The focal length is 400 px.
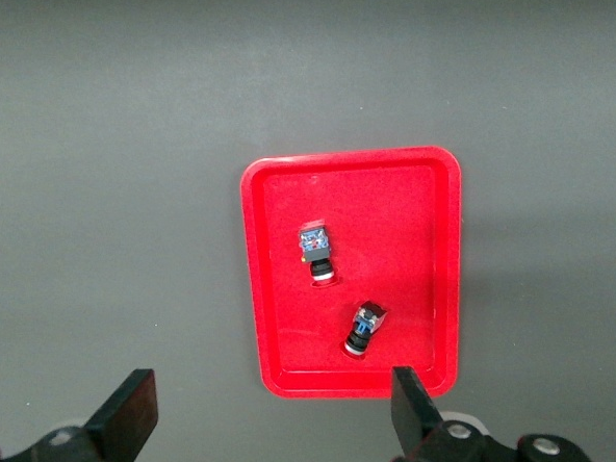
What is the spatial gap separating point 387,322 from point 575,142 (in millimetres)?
317

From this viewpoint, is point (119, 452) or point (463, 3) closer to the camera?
point (119, 452)

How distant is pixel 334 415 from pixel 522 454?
53.8cm

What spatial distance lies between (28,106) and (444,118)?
542 millimetres

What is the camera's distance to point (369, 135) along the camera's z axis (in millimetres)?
502

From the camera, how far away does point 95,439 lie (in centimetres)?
10.9

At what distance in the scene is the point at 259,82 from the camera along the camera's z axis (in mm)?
501

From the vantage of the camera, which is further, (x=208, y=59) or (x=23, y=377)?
(x=23, y=377)

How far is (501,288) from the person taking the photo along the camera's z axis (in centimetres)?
52.6

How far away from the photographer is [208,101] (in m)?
0.511

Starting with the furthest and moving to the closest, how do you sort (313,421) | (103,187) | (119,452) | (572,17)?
(313,421) > (103,187) > (572,17) > (119,452)

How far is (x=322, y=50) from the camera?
1.599ft

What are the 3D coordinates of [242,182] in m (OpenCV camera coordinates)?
(-0.081, -0.060, 0.504)

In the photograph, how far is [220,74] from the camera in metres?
0.504

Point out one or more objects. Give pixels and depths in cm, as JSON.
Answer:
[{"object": "red tray", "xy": [277, 300], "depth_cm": 55.7}, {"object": "red buttons", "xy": [319, 254], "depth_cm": 51.5}]

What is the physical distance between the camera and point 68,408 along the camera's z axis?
2.067 ft

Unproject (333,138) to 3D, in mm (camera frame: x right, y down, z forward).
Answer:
(32, -115, 507)

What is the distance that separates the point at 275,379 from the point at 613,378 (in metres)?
0.454
